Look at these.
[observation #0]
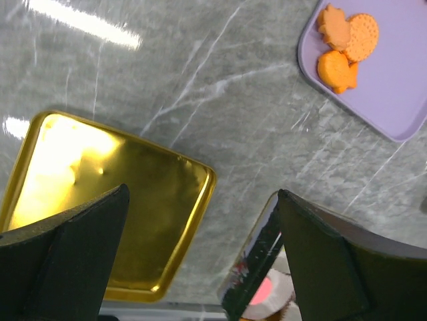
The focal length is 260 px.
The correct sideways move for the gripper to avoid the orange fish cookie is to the left.
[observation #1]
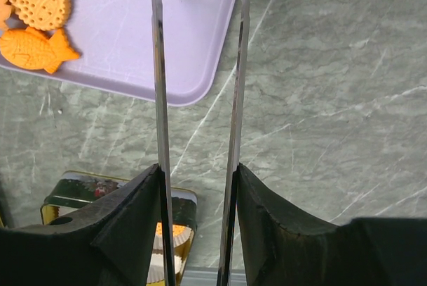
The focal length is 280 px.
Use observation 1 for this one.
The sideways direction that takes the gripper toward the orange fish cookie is left.
